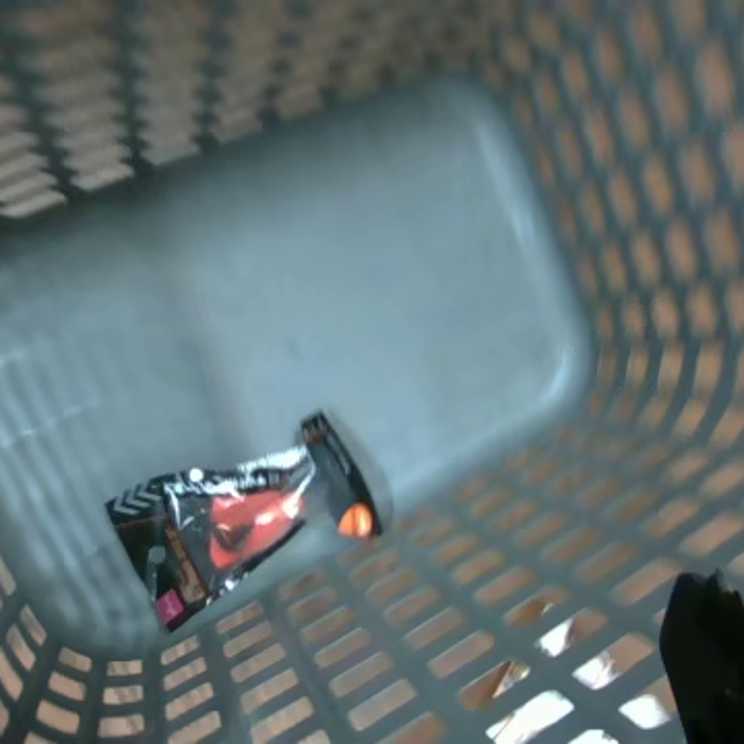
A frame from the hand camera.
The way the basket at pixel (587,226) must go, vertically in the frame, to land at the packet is down.
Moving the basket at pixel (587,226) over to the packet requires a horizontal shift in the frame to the left.
